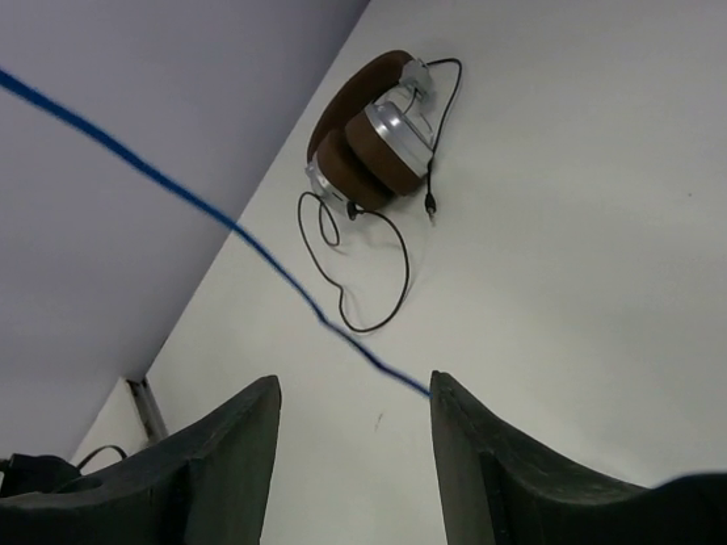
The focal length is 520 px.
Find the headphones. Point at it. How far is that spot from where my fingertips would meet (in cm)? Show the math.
Where the fingertips would meet: pixel (354, 386), depth: about 14.9 cm
Headphones: pixel (368, 156), depth: about 41.4 cm
Forward = object depth - fingertip depth = 41.4 - 14.9 = 26.5 cm
Right of the fingertips: about 0.2 cm
Down from the fingertips: about -14.8 cm
Total distance = sqrt(forward^2 + right^2 + down^2) = sqrt(26.5^2 + 0.2^2 + (-14.8)^2) = 30.4 cm
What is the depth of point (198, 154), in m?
0.712
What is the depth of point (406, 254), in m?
0.403
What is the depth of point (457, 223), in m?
0.398
